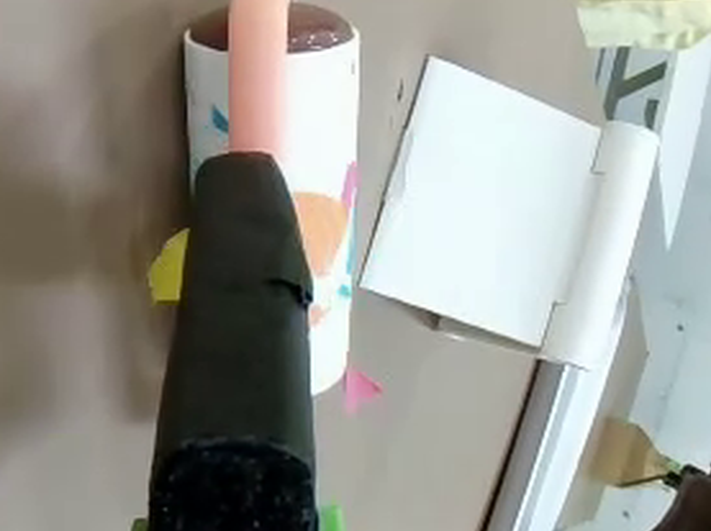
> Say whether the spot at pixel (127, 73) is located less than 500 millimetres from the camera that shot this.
yes
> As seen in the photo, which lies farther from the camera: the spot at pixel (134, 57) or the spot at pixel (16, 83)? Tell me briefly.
The more distant is the spot at pixel (134, 57).
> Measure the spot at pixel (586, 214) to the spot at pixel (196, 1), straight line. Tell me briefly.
That's roughly 222 millimetres.
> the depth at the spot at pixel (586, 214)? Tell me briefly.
Its depth is about 400 millimetres.
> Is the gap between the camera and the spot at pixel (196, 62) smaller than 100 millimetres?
no
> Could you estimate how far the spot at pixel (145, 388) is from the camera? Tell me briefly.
Looks like 260 millimetres.
